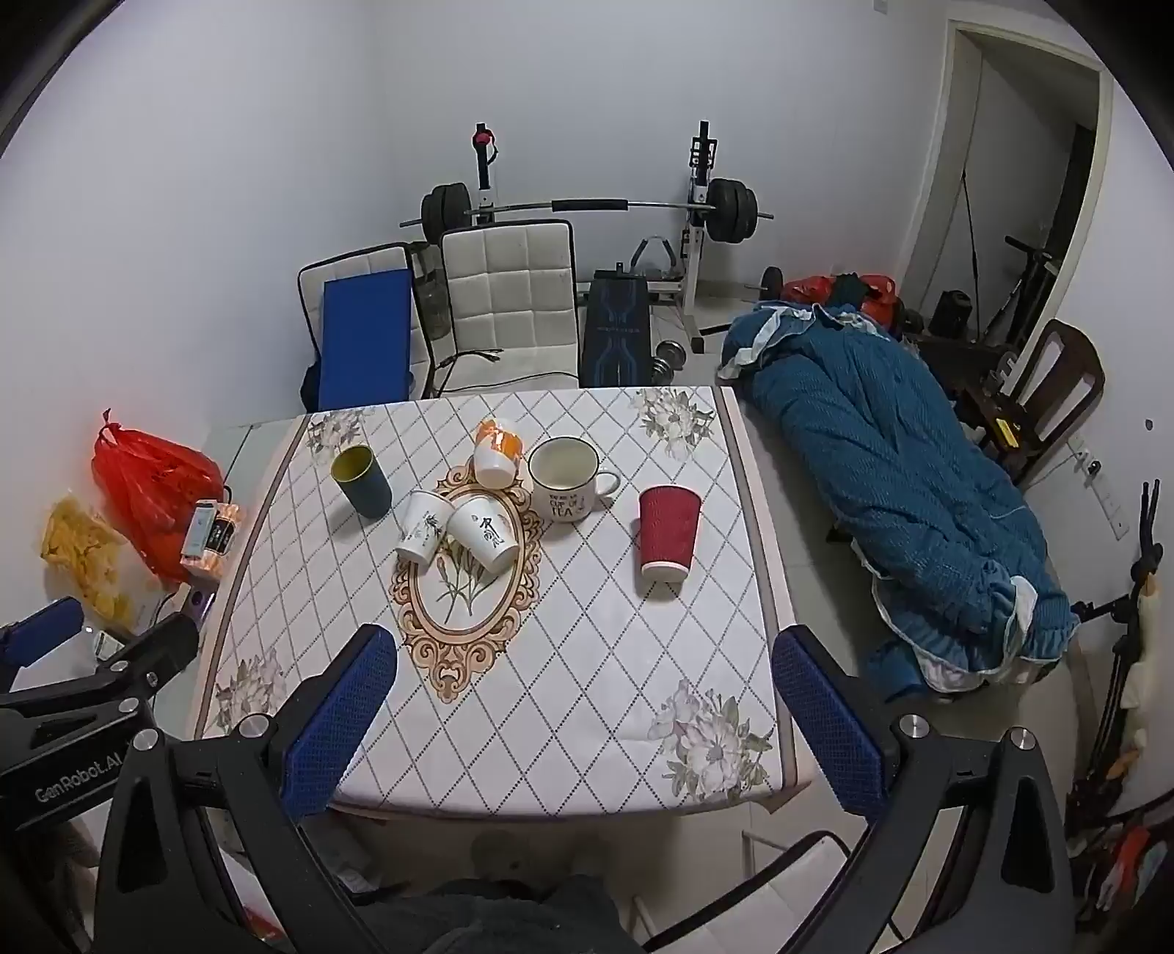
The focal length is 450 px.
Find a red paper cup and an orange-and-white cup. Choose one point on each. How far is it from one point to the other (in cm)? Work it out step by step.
Red paper cup: pixel (670, 511), depth ≈ 57.1 cm
Orange-and-white cup: pixel (499, 445), depth ≈ 65.3 cm
Offset across the image ≈ 25.2 cm
Depth offset = 65.3 - 57.1 = 8.2 cm
Total distance = √(offset across the image² + depth offset²) = √(25.2² + 8.2²) = 26.5 cm
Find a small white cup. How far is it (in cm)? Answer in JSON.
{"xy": [430, 514], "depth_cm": 59.2}
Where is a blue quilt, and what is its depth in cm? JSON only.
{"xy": [952, 544], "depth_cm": 87.3}
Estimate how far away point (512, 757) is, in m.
0.46
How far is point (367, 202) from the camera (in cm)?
148.6
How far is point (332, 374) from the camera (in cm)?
116.9
